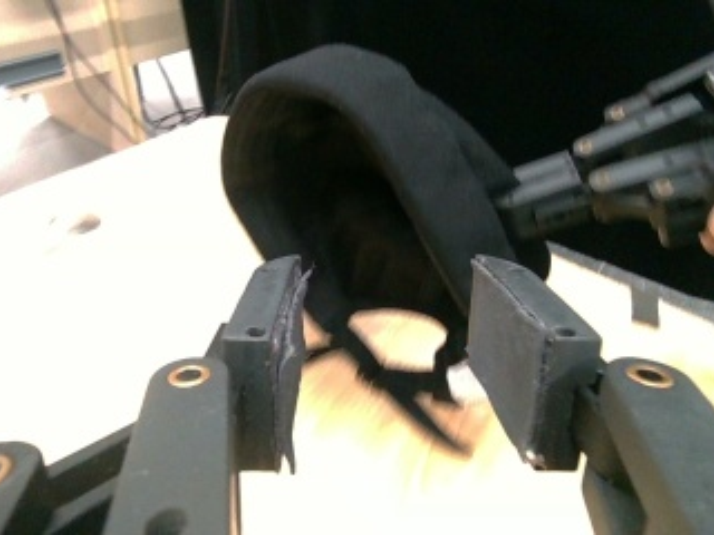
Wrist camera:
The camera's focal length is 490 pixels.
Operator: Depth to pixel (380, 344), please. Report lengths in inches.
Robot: 13.8 inches.
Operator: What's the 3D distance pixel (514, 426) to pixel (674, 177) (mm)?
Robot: 159 millimeters.
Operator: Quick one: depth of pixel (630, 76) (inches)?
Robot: 40.4 inches.
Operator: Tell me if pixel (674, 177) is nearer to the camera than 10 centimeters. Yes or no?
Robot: No.
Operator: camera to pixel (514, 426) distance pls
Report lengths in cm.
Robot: 8.4 centimeters.
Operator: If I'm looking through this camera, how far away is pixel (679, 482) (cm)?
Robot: 5.0 centimeters.
